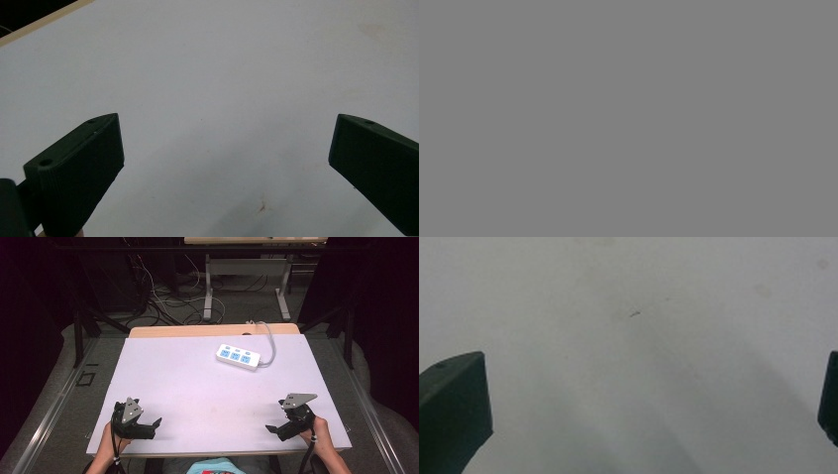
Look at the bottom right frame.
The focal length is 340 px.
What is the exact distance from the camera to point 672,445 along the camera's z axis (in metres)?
0.146

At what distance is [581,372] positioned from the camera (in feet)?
0.516

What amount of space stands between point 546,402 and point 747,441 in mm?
88

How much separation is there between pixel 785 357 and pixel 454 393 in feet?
0.481

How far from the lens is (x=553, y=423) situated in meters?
0.147

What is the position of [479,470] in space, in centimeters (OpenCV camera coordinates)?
(-6.0, 4.6, 13.8)

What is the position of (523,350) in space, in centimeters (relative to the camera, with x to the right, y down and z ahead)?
(-5.0, -0.2, 16.0)

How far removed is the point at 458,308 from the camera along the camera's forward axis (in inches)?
6.61

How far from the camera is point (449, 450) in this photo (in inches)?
2.92

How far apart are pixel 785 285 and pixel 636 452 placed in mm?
120

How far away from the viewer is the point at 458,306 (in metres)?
0.169

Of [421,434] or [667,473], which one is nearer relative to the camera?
[421,434]

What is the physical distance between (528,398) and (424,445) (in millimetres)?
85

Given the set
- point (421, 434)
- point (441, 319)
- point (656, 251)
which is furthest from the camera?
point (656, 251)

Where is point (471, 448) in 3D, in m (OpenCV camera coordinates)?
(-0.038, 0.022, 0.082)

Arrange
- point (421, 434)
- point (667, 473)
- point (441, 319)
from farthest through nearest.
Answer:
point (441, 319)
point (667, 473)
point (421, 434)

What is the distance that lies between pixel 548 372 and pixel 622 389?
0.035 meters

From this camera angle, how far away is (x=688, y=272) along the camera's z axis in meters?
0.185

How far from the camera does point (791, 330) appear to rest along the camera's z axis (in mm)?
172

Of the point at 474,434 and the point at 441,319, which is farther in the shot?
the point at 441,319

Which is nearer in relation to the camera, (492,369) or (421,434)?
(421,434)

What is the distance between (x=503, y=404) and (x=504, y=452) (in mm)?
21

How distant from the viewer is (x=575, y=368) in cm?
15.8
